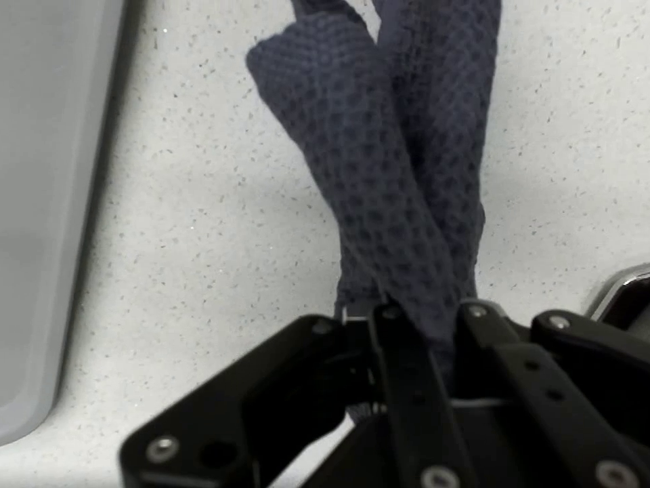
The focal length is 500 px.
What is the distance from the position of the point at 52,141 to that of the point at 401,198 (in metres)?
0.211

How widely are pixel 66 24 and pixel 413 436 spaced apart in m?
0.244

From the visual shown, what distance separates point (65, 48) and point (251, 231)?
0.135 metres

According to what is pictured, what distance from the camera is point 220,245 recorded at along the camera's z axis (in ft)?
0.992

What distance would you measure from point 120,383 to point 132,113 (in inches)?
7.43

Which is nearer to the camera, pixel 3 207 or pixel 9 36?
pixel 9 36

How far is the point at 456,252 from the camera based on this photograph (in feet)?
0.441

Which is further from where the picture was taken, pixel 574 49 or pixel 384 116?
pixel 574 49

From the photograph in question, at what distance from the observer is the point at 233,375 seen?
0.103m

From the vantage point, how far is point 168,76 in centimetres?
25.2

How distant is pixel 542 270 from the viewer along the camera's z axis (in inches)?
14.16

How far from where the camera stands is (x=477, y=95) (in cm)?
14.2

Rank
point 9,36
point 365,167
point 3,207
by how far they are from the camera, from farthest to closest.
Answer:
point 3,207, point 9,36, point 365,167

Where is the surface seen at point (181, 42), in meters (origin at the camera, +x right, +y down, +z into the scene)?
(-0.071, -0.100, 0.245)

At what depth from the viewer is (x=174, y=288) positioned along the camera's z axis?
31.1 centimetres

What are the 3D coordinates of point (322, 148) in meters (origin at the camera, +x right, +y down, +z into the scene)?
(-0.001, -0.025, 0.127)

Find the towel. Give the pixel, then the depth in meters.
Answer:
(379, 156), 0.123 meters

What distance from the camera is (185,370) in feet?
1.129
